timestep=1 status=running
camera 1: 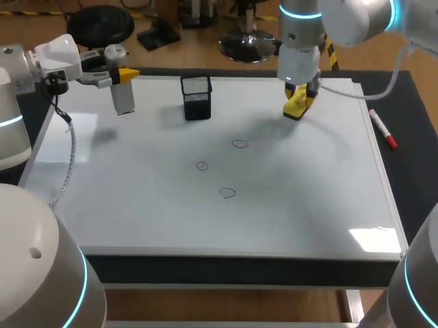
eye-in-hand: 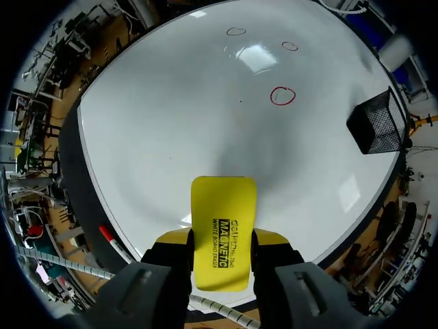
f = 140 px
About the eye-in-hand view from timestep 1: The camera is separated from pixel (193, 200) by 10cm.
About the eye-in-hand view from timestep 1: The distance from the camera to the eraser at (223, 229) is 9cm.
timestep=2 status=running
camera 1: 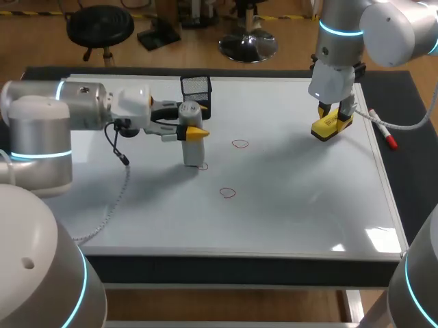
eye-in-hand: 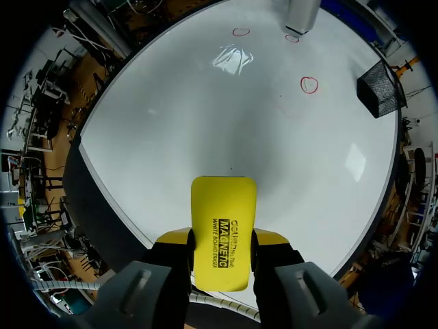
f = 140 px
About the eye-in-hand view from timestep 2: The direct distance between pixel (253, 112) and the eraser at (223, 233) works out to 15cm.
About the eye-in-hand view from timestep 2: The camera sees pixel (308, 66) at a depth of 17cm.
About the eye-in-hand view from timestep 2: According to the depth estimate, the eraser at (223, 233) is 9cm from the camera.
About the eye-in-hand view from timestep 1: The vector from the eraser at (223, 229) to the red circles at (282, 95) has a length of 19cm.
